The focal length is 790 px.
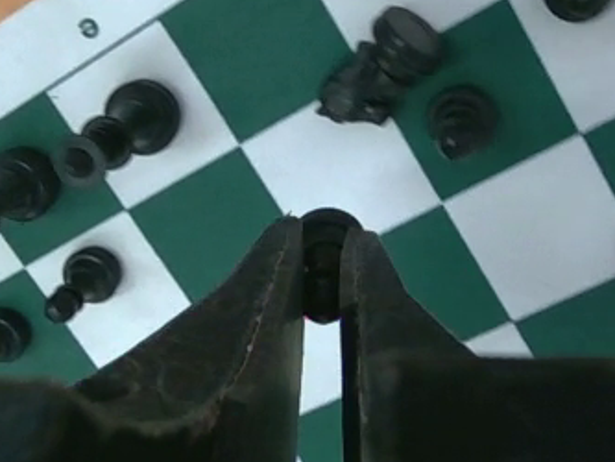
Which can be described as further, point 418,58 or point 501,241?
point 501,241

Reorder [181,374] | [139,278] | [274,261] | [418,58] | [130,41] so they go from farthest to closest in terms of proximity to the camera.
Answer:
1. [139,278]
2. [130,41]
3. [418,58]
4. [274,261]
5. [181,374]

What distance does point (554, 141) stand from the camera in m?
0.182

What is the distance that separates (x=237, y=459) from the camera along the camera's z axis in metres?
0.080

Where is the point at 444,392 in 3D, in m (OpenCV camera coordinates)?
(0.006, 0.007, 0.035)

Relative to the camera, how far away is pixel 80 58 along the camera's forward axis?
0.649 ft

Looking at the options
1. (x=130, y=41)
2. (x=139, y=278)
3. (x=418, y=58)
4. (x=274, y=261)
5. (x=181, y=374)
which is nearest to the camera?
(x=181, y=374)

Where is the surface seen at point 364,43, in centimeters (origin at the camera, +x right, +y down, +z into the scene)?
(1.3, -4.2, 17.5)

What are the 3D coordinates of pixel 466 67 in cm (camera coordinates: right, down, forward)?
(3.7, -3.8, 17.9)

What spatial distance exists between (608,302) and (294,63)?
0.098 m

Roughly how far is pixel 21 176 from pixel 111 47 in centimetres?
4.1

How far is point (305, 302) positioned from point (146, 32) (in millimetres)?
87

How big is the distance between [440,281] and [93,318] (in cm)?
9.8

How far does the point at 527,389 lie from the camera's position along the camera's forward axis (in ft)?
0.110

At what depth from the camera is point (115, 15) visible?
191 mm

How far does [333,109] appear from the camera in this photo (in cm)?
18.3

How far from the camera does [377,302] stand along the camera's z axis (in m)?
0.102

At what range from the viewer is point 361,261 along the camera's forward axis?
0.396 ft

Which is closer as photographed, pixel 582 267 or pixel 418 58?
pixel 418 58

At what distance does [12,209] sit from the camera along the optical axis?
0.205 metres

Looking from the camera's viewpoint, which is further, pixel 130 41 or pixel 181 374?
pixel 130 41

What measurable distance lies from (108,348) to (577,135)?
0.141m

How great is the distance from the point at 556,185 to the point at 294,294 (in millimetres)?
85
